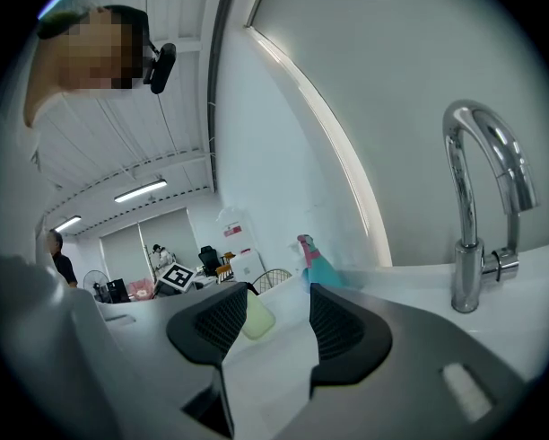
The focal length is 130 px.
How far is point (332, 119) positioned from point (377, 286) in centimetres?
53.4

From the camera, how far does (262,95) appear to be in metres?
0.463

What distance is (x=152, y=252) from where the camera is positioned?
290.5 centimetres

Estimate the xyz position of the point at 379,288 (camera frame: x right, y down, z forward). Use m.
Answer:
(0.232, 0.154, 0.238)

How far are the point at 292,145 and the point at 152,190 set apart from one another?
3.912 meters

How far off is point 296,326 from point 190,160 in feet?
9.272

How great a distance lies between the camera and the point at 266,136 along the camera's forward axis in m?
0.543

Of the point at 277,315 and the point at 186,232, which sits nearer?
the point at 277,315

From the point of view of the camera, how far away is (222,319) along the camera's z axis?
0.067m

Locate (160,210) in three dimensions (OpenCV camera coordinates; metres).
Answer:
(-3.360, -0.273, 3.313)

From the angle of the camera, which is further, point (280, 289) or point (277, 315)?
point (280, 289)

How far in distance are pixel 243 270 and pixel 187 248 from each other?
3.216 metres

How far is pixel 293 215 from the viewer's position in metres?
0.547

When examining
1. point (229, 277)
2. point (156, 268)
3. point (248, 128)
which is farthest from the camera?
point (156, 268)

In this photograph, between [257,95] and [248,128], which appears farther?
[248,128]

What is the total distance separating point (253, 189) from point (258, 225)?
28.1cm

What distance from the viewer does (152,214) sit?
3223mm

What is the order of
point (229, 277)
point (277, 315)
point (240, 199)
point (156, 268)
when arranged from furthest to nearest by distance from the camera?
1. point (156, 268)
2. point (229, 277)
3. point (240, 199)
4. point (277, 315)

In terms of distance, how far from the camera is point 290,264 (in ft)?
2.366

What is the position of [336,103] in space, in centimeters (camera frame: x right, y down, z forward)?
(21.7, -41.0, 36.3)

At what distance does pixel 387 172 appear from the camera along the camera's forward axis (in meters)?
0.312

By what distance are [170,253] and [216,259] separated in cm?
131.8

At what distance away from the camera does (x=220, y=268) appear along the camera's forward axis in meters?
2.945
